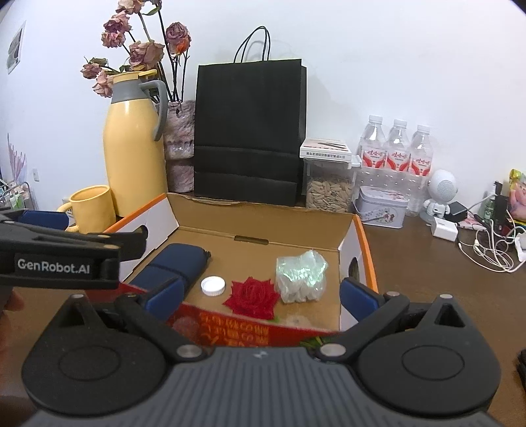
How wide does the white lid near (x=212, y=285) measure? Answer in centimetres.
Answer: 3.1 centimetres
How far does the white lid near (x=212, y=285) sit from the black paper bag near (x=251, y=107)? Answer in centimetres.
Answer: 37.8 centimetres
